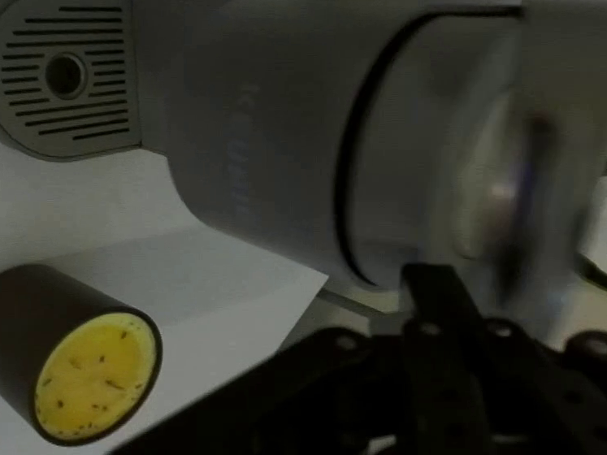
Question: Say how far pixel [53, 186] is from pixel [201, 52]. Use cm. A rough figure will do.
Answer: about 20 cm

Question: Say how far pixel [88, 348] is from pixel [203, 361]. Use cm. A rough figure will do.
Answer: about 24 cm

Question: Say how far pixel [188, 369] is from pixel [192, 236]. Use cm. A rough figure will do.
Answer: about 14 cm

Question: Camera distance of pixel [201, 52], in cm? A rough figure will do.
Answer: about 27 cm

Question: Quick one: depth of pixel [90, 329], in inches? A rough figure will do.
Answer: about 14 in

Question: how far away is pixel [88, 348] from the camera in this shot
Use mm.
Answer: about 361 mm

